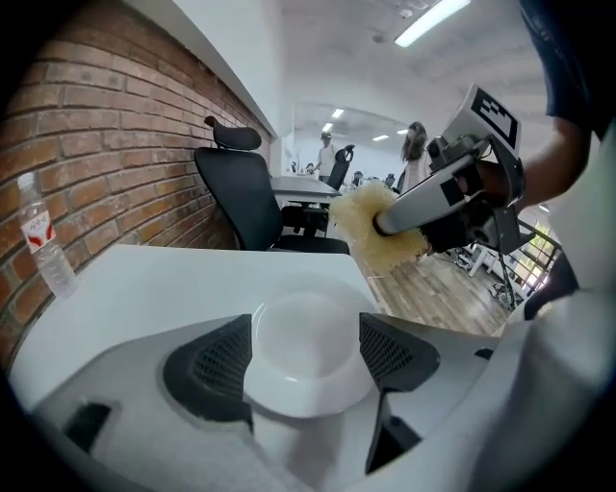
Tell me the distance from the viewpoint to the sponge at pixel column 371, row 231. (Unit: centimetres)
Somewhere near 12.2cm.
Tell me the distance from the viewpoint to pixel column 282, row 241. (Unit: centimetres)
Somewhere near 95.7cm.
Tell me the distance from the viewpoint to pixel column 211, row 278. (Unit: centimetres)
Somewhere near 18.5cm.
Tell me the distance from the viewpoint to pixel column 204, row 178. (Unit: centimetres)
Somewhere near 43.2cm.
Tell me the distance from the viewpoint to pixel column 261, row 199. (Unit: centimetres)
Somewhere near 75.0cm.
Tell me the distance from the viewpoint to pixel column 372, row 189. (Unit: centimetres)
Somewhere near 12.6cm.
